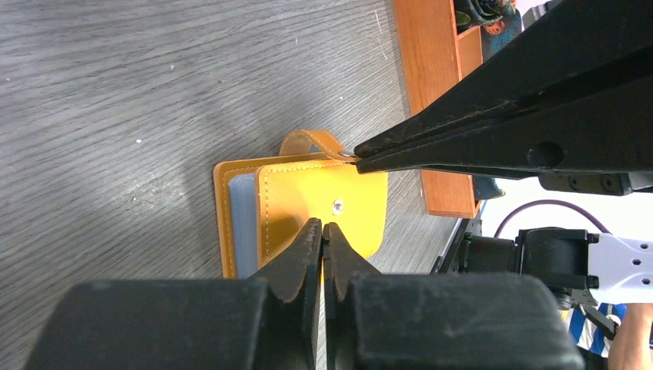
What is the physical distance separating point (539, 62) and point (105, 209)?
0.466 feet

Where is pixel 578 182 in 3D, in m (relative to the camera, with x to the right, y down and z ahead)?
(0.097, -0.002, 0.126)

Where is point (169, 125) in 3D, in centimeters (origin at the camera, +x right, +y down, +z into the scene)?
(-6.2, -2.4, 13.0)

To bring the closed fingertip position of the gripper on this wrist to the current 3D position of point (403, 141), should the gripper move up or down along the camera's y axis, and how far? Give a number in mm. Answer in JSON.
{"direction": "up", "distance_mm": 36}

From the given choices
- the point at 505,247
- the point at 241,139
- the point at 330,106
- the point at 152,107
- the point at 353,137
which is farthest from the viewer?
the point at 505,247

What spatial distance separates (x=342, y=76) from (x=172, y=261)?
6.16 inches

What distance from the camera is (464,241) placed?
0.440 metres

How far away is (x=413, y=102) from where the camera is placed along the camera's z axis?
311 mm

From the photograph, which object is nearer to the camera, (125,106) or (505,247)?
(125,106)

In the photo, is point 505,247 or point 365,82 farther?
point 505,247

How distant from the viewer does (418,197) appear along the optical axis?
1.115 feet

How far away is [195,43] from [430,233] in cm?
31.0

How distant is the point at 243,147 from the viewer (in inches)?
6.30

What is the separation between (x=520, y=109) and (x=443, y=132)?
0.086ft

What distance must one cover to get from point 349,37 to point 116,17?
154mm

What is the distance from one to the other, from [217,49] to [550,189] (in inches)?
6.25

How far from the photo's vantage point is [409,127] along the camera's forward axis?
12.8 cm

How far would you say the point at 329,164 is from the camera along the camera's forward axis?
160 mm

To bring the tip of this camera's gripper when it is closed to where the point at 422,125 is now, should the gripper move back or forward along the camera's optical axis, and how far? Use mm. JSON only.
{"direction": "back", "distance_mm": 26}

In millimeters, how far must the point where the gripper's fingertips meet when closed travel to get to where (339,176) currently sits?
30

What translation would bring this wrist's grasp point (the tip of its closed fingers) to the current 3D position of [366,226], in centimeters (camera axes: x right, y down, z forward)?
(2.6, 0.5, 4.3)

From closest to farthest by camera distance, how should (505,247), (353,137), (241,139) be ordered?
(241,139)
(353,137)
(505,247)

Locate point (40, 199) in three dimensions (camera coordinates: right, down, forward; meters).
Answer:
(-0.086, 0.004, 0.099)

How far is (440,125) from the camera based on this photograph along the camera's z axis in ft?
0.388

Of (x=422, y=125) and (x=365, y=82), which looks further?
(x=365, y=82)

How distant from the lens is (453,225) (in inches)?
17.51

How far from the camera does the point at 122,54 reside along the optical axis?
0.380ft
